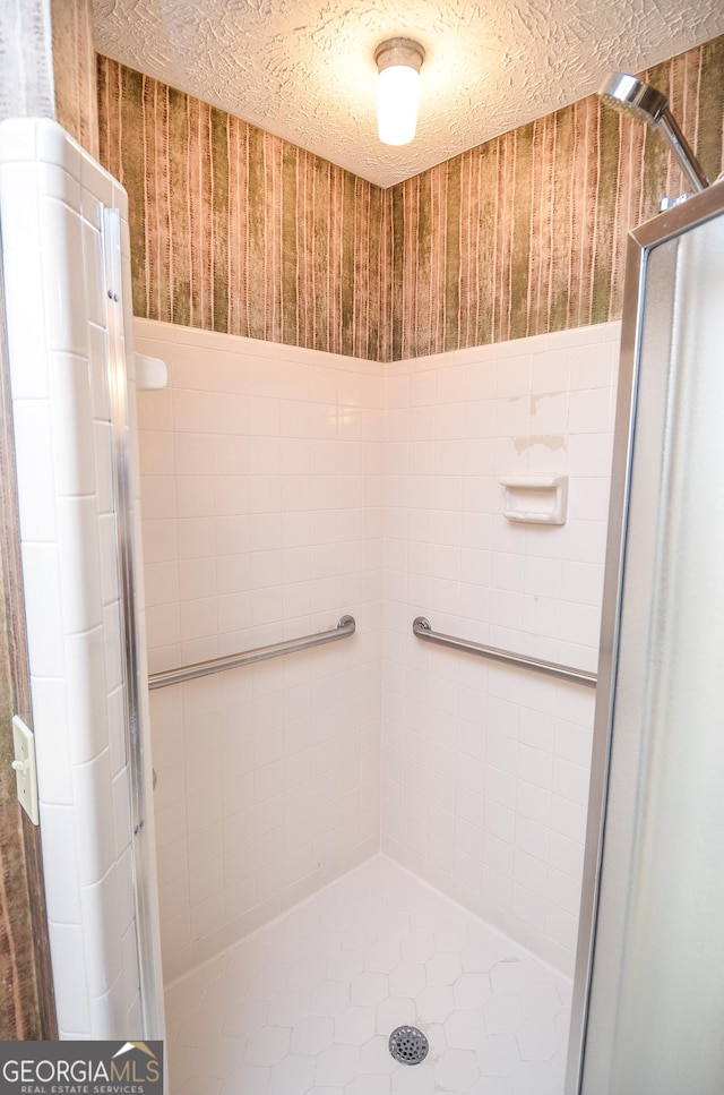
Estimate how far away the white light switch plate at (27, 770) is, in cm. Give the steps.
Endpoints: (21, 718), (27, 816)
Physical size: about 12.0 cm
Size in the image = sqrt((27 - 21)^2 + (816 - 718)^2) = 98 px
Focal length: about 570 px
Distance = focal length * physical size / size in the image = 570 * 12.0 / 98 = 69.8 cm
